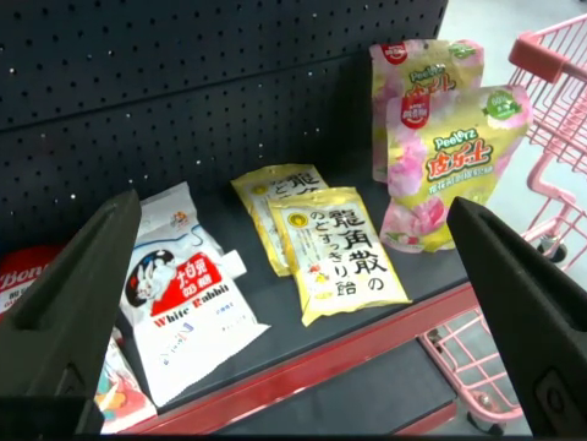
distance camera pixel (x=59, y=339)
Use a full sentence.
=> In this image, the depth of pixel (x=59, y=339) is roughly 0.074 meters.
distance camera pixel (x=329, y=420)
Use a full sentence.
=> In this image, the depth of pixel (x=329, y=420) is roughly 0.762 meters.
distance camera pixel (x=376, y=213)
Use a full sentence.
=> In this image, the depth of pixel (x=376, y=213) is roughly 0.577 meters.
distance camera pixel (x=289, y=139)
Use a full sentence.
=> In this image, the depth of pixel (x=289, y=139) is roughly 0.607 meters.
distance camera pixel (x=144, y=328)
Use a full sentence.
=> In this image, the depth of pixel (x=144, y=328) is roughly 0.404 meters.
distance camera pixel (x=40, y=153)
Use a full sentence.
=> In this image, the depth of pixel (x=40, y=153) is roughly 0.450 meters.
